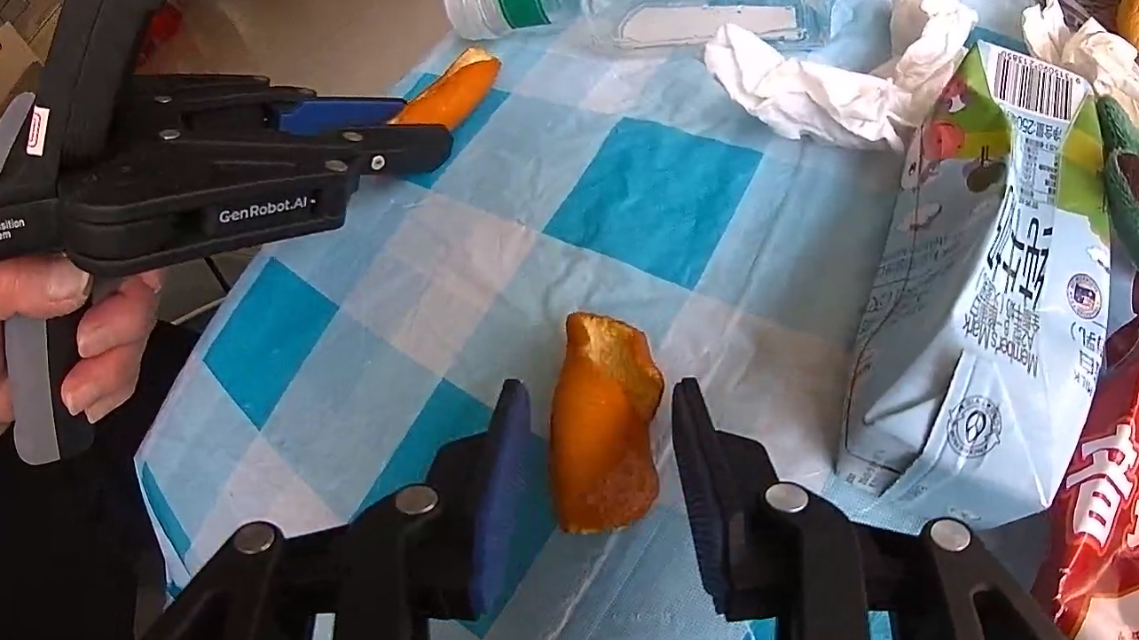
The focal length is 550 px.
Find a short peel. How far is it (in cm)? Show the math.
Position in the image: (602, 424)
Edge pixels: (550, 420), (651, 426)
Apparent size = √((651 - 550)² + (426 - 420)²) = 101 px
Actual size ≈ 2.3 cm
Distance from the camera = focal length × actual size / apparent size = 550 × 2.3 / 101 = 12.5 cm
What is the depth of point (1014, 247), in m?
0.10
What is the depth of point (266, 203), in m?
0.12
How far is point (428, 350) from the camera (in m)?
0.16
